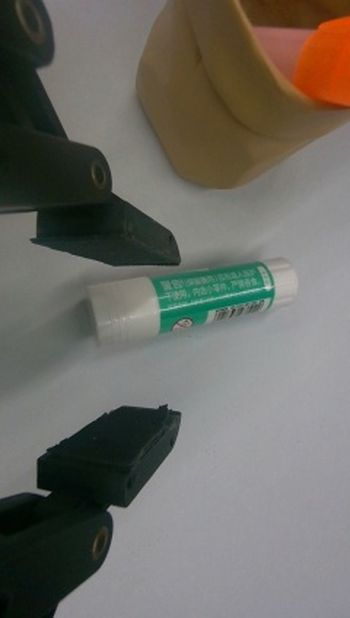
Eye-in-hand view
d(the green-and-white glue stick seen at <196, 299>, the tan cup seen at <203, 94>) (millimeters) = 71
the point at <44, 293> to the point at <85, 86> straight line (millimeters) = 91
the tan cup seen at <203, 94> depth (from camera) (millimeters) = 100
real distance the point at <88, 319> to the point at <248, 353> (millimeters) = 85
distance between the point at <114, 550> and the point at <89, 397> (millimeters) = 75
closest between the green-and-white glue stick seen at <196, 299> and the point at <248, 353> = green-and-white glue stick seen at <196, 299>
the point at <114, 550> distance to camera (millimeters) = 148
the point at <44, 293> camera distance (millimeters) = 134
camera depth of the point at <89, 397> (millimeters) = 142
